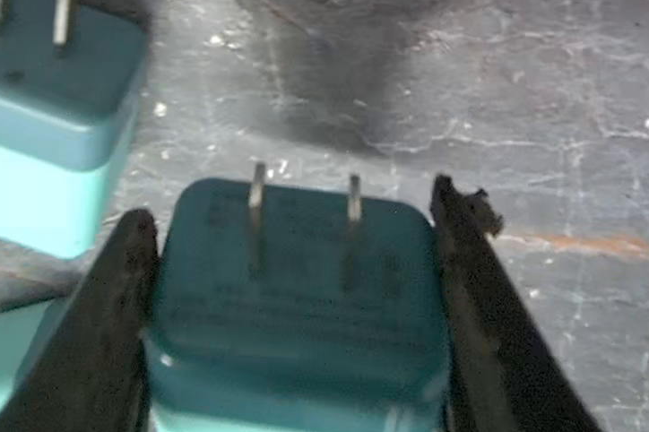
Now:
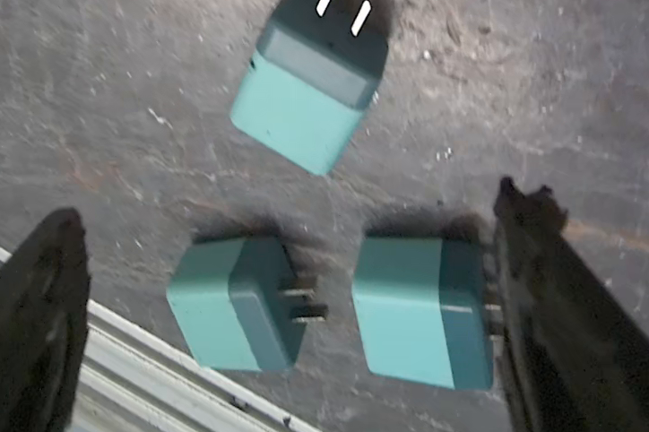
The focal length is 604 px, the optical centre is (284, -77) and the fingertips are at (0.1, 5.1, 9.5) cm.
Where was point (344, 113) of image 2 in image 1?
[69, 176]
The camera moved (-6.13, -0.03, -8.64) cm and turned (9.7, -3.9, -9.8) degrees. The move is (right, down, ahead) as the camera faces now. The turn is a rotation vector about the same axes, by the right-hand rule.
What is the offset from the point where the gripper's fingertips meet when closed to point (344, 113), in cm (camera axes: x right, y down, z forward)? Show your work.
Same point in image 1: (69, 176)
Lens distortion: small
Without the rotation = (69, 176) rotated by (-9.7, 3.9, 9.8) degrees = (47, 257)
Parallax in x = 47 - 344 = -297 px
Pixels from centre = 47 - 284 = -237 px
Depth = (focal length * move right - pixels from centre * move ahead) / parallax = (604 * (-6.13) - (-237) * (-8.64)) / (-297) = (-3702.52 - 2047.68) / (-297) = -5750.2 / (-297) = 19.4 cm
Right of the camera: about 1.9 cm
Down from the camera: about 5.7 cm
From the fingertips = (right, down, depth) - fingertips = (1.9, 5.7, 19.4) - (0.1, 5.1, 9.5) = (1.8, 0.6, 9.9) cm
Is that point where the fingertips would close? no
